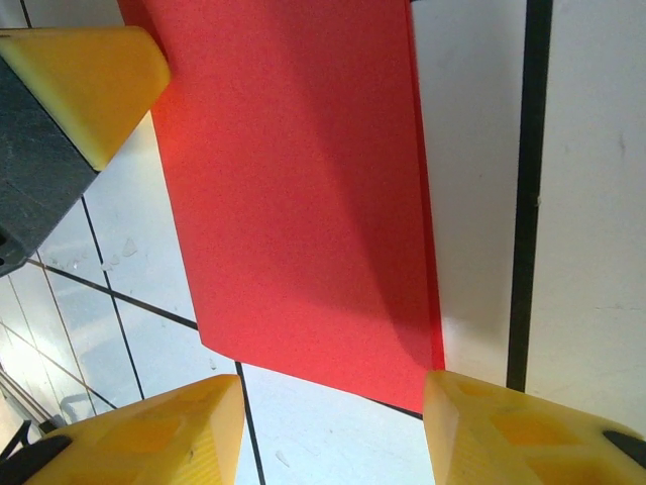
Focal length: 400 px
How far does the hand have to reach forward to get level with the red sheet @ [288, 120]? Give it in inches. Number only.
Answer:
1.5
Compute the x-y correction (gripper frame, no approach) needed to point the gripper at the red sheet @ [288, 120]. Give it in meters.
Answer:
0.011 left; 0.056 up
